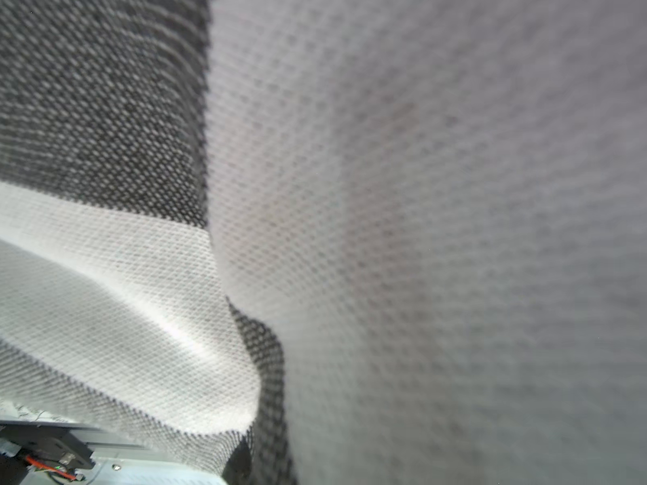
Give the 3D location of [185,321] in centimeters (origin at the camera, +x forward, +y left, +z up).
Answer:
(7.8, 4.1, -2.2)

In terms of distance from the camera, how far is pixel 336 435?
0.050 m

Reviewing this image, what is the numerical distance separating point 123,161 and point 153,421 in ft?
0.265

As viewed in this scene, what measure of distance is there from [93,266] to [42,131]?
3.2cm

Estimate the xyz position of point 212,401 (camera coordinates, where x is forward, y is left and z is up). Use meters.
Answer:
(0.086, 0.036, -0.048)

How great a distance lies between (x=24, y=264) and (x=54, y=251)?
1.7 cm

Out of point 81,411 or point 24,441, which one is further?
point 24,441

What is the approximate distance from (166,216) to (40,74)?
33 mm

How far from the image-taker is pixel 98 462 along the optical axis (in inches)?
11.48

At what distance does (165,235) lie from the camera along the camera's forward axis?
2.60 inches

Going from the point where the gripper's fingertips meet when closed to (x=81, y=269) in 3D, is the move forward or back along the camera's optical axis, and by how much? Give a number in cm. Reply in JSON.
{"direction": "back", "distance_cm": 2.4}

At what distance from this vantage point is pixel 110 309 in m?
0.078

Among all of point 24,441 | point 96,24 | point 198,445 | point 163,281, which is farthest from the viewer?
point 24,441

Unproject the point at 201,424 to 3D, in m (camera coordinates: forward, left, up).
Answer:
(0.089, 0.041, -0.057)

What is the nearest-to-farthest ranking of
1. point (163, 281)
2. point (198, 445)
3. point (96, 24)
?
point (96, 24)
point (163, 281)
point (198, 445)

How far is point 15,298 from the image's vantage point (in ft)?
0.245

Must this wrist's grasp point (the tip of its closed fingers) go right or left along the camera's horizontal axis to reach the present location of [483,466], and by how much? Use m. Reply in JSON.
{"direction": "right", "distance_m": 0.029}

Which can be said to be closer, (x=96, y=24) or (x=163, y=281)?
(x=96, y=24)

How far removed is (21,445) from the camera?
278mm

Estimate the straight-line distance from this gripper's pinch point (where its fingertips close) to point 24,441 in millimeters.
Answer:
398

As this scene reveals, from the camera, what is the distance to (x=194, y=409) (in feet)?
0.285

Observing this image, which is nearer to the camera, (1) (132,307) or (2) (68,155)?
(2) (68,155)

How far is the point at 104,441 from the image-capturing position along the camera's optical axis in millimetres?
268

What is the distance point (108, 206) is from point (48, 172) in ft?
0.044

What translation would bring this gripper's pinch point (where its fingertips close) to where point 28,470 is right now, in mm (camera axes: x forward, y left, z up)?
(203, 346, -201)

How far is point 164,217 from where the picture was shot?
0.064 metres
